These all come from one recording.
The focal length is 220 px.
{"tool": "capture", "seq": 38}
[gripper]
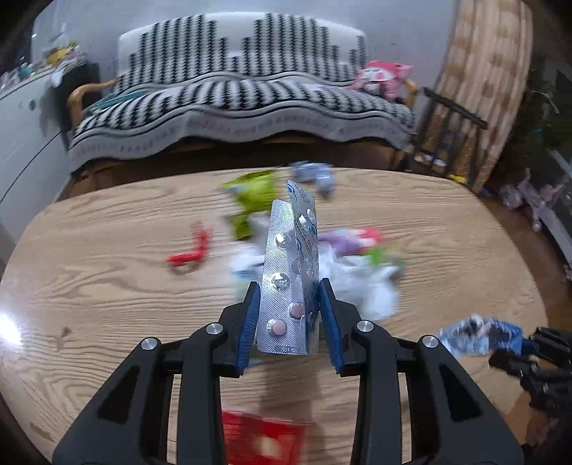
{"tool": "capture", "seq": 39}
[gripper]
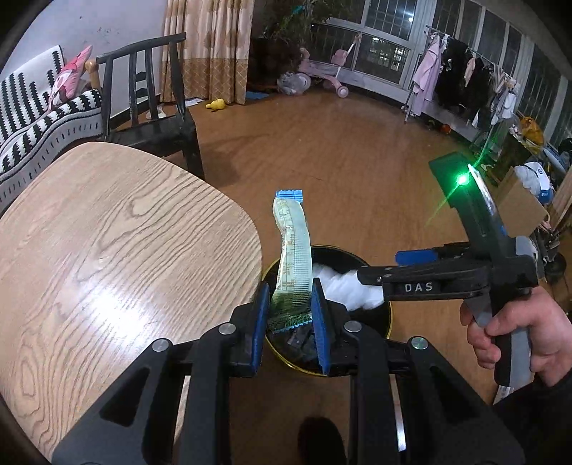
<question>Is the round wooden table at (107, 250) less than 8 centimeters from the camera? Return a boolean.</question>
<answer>false</answer>
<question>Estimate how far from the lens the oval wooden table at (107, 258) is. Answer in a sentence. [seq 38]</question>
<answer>Its depth is about 21.8 centimeters.</answer>
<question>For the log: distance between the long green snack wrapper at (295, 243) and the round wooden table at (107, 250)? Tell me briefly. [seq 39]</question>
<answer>roughly 16.9 centimeters</answer>
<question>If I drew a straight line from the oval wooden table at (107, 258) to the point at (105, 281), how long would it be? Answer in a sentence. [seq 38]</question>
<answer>They're about 3.7 centimeters apart.</answer>
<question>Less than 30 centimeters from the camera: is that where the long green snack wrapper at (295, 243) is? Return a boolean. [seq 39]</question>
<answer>true</answer>
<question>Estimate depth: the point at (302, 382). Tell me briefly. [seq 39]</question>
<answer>Around 45.0 centimeters.</answer>
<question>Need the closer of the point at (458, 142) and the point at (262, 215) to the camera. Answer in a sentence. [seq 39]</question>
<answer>The nearer one is the point at (262, 215).</answer>
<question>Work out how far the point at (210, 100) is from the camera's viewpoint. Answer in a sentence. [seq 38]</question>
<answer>The point at (210, 100) sits about 65.6 centimeters away.</answer>
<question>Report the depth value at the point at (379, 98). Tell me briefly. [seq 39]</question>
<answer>Close to 236.6 centimeters.</answer>
